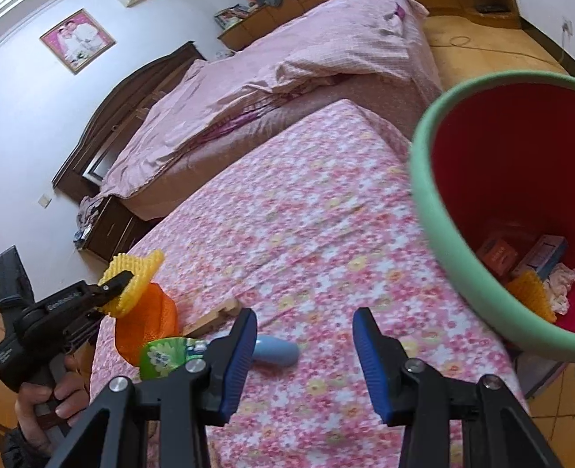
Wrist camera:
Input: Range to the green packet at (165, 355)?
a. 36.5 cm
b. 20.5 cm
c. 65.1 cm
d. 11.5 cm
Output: b
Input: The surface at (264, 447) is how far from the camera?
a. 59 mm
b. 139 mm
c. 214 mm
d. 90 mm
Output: b
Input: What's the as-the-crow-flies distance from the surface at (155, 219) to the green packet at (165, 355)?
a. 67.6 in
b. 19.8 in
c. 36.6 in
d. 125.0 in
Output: a
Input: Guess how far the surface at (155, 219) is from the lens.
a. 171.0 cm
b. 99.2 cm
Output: a
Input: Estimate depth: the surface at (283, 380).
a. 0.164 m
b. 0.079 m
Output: a
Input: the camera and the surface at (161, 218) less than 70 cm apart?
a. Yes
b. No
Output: b
